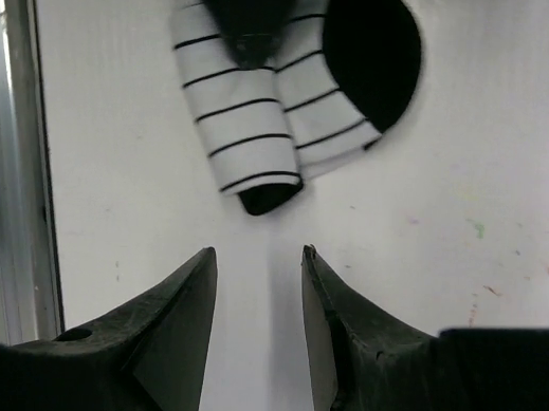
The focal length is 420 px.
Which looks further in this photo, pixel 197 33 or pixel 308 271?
pixel 197 33

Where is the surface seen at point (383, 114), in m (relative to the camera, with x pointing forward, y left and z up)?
(0.181, -0.047, 0.039)

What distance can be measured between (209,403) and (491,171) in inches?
7.31

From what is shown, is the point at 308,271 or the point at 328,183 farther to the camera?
the point at 328,183

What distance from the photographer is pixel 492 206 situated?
19.1 cm

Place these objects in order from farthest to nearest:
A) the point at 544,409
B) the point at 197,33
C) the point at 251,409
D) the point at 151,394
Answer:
the point at 251,409 → the point at 197,33 → the point at 151,394 → the point at 544,409

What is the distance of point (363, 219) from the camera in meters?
0.199

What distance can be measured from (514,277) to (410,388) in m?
0.184

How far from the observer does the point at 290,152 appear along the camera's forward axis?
0.596 ft

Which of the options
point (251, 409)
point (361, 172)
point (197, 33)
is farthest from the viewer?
point (251, 409)

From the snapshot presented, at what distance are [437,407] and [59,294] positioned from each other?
0.771 feet

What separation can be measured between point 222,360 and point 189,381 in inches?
4.81

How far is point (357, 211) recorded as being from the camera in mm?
199

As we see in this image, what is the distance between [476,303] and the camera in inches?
7.83

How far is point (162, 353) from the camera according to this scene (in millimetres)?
80

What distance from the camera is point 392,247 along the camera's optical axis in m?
0.200

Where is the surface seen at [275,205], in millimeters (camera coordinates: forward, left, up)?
(189, 0, 0)

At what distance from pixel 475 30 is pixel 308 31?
7.3 centimetres

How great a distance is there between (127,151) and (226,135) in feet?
0.214

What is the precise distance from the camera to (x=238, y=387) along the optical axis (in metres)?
0.222

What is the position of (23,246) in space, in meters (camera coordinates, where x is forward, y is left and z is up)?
(0.223, 0.136, -0.022)

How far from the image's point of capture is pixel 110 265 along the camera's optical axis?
220 millimetres

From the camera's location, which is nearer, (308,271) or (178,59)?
(308,271)
